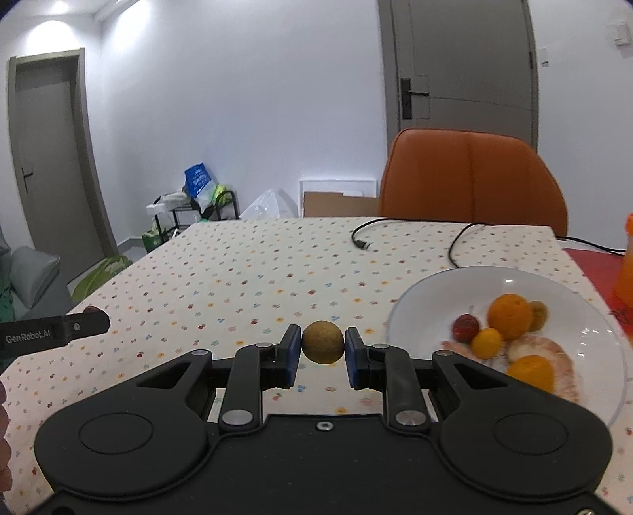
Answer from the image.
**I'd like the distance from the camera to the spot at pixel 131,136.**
Looking through the camera, the spot at pixel 131,136 is about 190.0 cm away.

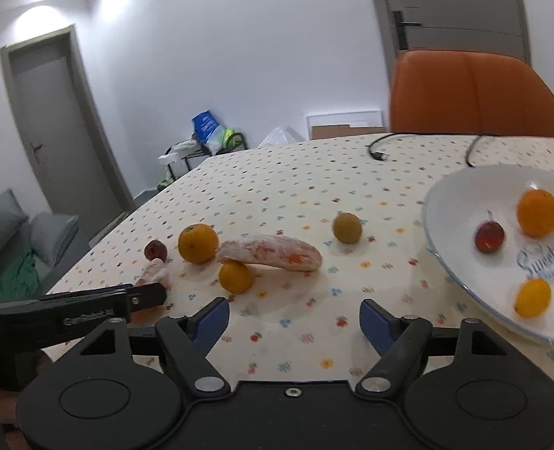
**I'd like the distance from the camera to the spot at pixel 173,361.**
Looking through the camera, the spot at pixel 173,361 is about 6.5 cm away.

